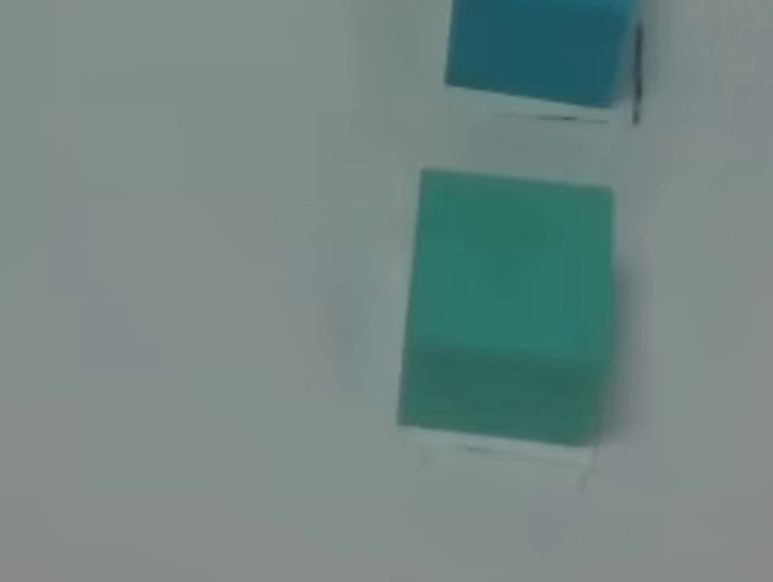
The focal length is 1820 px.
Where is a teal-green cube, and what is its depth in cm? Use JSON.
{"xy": [504, 304], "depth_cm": 36.0}
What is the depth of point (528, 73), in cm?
43.0
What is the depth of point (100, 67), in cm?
44.3
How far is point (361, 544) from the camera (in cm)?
36.8
